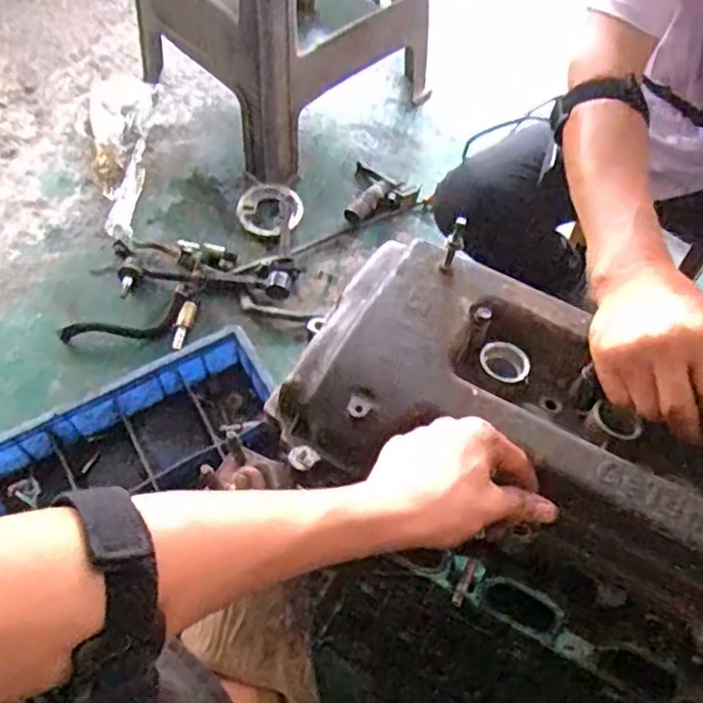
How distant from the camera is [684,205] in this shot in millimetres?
952

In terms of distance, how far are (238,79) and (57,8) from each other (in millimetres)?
668

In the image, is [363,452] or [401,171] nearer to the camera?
[363,452]

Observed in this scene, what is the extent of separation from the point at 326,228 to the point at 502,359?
83.4cm

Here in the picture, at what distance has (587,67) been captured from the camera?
602 mm

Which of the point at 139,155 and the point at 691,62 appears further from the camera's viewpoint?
the point at 139,155

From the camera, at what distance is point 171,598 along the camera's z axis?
268mm

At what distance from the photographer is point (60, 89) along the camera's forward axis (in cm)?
147.7

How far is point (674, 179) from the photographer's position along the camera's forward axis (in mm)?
915

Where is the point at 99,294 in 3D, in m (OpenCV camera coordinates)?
(-0.435, -0.098, 1.190)

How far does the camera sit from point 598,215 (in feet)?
1.801

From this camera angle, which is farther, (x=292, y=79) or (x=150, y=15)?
(x=150, y=15)

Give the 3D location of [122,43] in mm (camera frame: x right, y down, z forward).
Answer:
(-510, -686, 1538)

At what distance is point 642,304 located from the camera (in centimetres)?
47.9

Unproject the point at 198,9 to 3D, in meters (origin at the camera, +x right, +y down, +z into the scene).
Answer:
(-0.281, -0.626, 1.263)

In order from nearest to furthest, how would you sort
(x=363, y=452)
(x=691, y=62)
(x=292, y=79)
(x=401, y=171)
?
(x=363, y=452)
(x=691, y=62)
(x=292, y=79)
(x=401, y=171)

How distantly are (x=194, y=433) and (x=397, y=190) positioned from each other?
1.920 feet

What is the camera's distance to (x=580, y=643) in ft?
1.605

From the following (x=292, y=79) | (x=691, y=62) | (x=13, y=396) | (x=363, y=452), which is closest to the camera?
(x=363, y=452)

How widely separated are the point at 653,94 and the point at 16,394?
1.018 m

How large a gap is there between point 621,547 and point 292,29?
0.995m

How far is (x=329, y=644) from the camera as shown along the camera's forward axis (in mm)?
700

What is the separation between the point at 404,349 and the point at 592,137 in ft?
0.832
